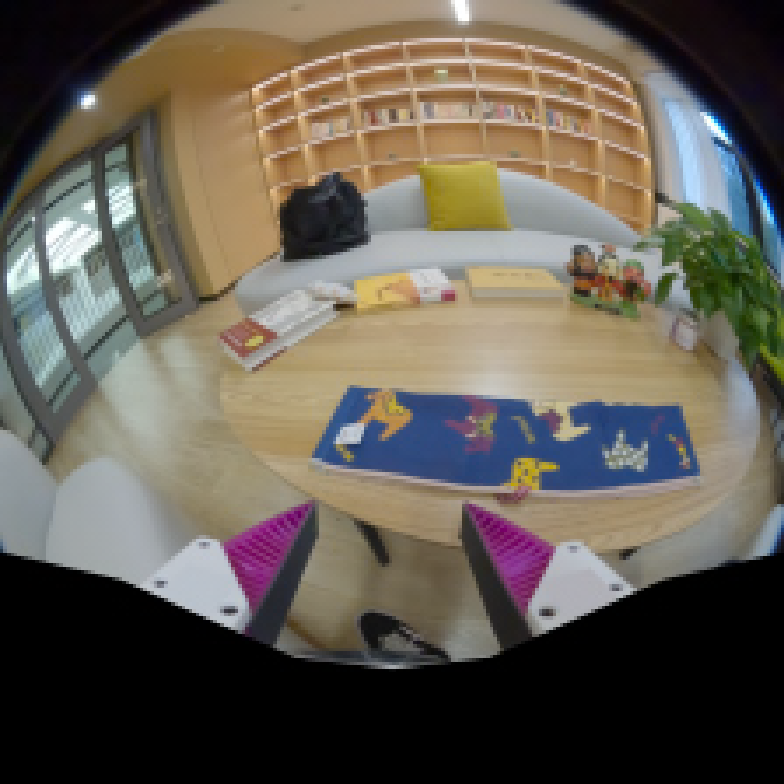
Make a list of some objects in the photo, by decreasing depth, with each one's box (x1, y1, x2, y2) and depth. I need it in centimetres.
- gray sofa: [234, 168, 662, 315]; 122.4 cm
- yellow pillow: [416, 161, 511, 231]; 118.3 cm
- black bag: [280, 172, 371, 262]; 103.7 cm
- book: [354, 270, 455, 315]; 61.8 cm
- book: [466, 266, 567, 298]; 59.2 cm
- book: [220, 290, 336, 371]; 50.8 cm
- colorful figurine: [567, 245, 598, 298]; 49.9 cm
- black shoe: [357, 612, 452, 662]; 48.9 cm
- colorful figurine: [595, 245, 620, 301]; 48.8 cm
- colorful figurine: [623, 259, 651, 301]; 45.8 cm
- blue folded cloth: [312, 385, 700, 497]; 31.7 cm

